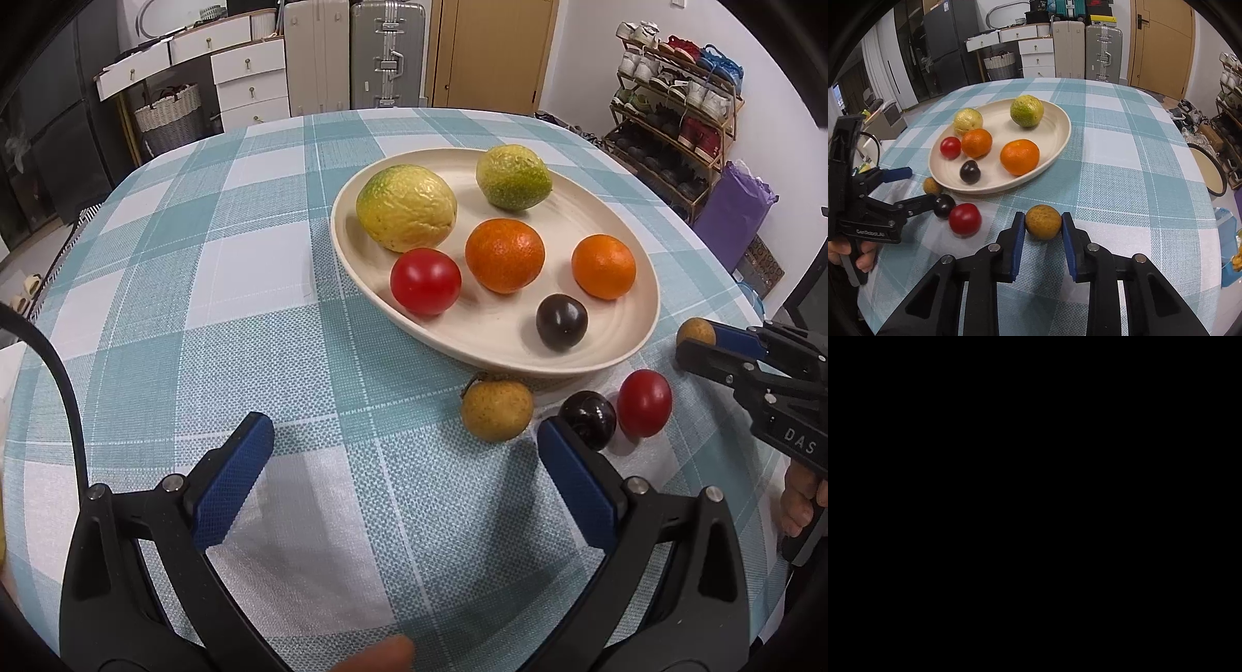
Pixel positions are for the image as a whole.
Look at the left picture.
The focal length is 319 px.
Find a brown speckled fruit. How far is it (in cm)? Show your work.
Pixel: (497, 411)
Edge pixels: (488, 443), (502, 379)
Size in the image = √((502 - 488)² + (443 - 379)²) = 66 px
Physical size ≈ 2.2 cm
Depth = focal length × physical size / size in the image = 319 × 2.2 / 66 = 10.6 cm
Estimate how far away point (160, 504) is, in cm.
4.9
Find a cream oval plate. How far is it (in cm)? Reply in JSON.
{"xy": [569, 210], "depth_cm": 21.1}
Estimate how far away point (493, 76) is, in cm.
214.8
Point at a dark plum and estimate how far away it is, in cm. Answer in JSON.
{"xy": [561, 321], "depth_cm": 12.4}
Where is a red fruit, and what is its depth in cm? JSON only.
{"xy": [644, 404], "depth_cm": 10.0}
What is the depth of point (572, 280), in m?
0.169
